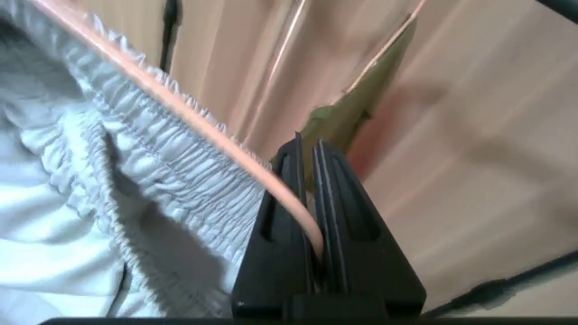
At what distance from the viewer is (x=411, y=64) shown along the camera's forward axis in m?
0.485

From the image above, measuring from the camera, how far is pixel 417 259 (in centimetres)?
74.7

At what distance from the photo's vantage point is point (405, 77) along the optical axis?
501 mm

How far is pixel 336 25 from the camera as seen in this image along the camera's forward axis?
0.523 meters

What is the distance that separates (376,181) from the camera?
66.5cm
